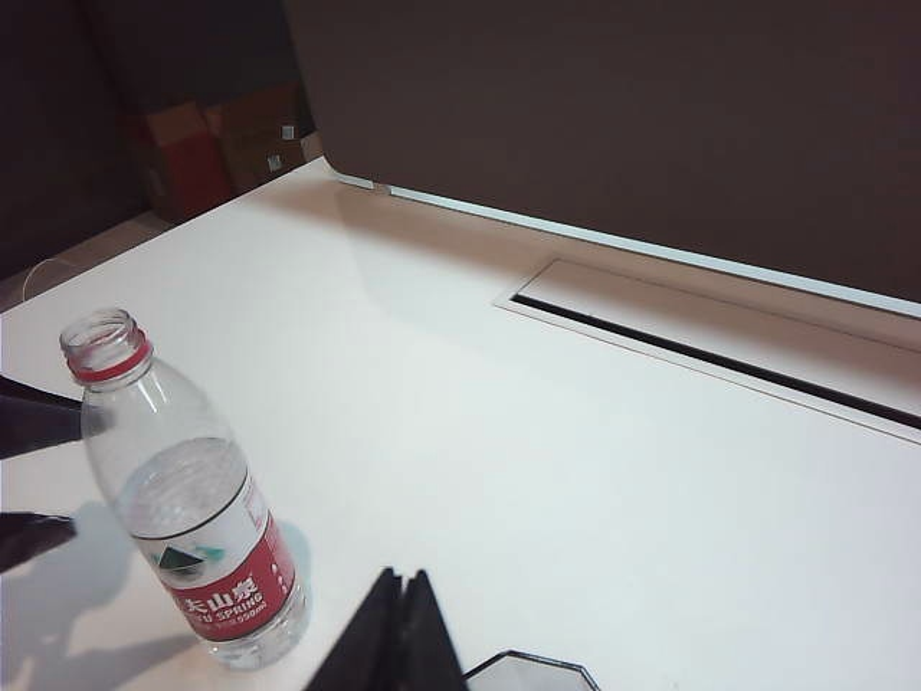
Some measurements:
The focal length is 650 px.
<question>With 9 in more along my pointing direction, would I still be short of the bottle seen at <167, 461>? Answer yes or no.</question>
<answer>no</answer>
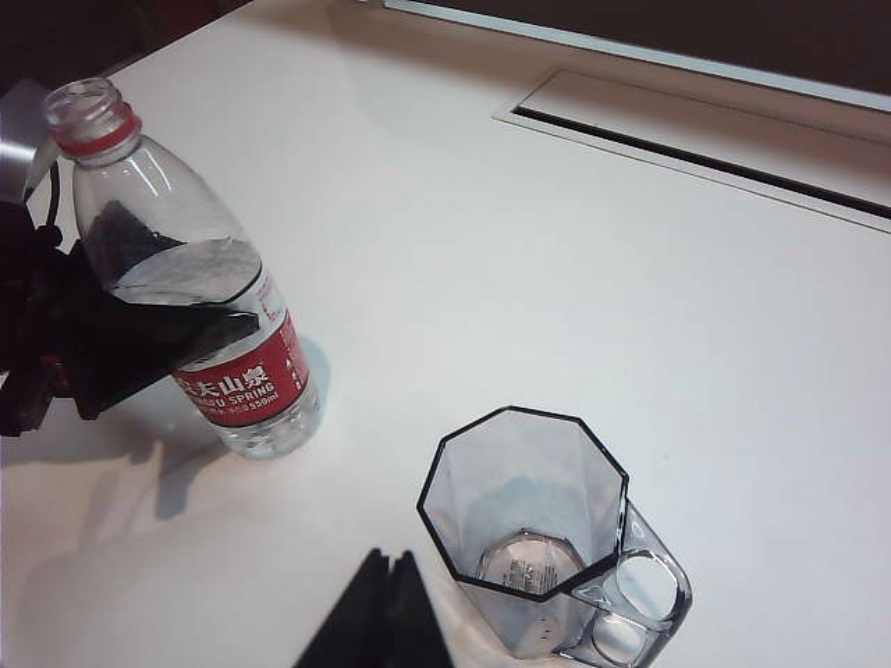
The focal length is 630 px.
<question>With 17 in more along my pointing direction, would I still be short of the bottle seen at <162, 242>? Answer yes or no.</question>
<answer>no</answer>
